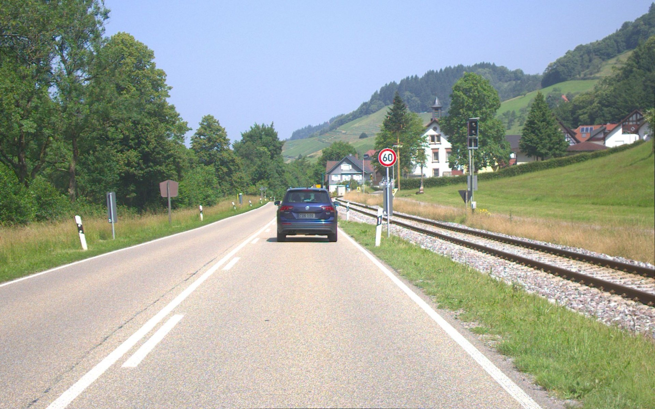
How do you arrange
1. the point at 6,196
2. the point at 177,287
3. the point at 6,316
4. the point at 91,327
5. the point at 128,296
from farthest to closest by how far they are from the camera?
the point at 6,196, the point at 177,287, the point at 128,296, the point at 6,316, the point at 91,327

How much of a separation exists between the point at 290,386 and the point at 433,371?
5.03ft

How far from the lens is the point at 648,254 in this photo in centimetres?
2892

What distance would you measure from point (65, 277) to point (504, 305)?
9831mm

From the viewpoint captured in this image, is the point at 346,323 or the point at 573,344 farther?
the point at 346,323

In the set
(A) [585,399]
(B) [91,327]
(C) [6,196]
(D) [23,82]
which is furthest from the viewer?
(D) [23,82]

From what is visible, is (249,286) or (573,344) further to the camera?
(249,286)

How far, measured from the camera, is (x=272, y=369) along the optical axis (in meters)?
10.2

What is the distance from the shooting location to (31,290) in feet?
63.9

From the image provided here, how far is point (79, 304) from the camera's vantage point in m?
16.3

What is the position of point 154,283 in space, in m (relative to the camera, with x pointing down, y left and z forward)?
(1.43, 2.97, 20.30)

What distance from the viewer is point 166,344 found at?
468 inches

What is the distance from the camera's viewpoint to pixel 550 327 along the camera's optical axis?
13.1 metres

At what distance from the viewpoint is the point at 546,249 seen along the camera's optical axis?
1381 inches

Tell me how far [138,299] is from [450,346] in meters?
6.71

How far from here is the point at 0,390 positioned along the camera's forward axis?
9.14 metres

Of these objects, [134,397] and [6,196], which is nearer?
[134,397]

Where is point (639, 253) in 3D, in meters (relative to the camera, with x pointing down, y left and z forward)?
(1.34, -7.95, 29.61)

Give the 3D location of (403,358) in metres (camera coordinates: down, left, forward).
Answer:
(1.49, -0.73, 11.05)

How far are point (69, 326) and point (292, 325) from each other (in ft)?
8.55

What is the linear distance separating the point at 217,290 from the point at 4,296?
3340 millimetres

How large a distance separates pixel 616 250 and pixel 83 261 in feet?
46.3

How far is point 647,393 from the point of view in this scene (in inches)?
347
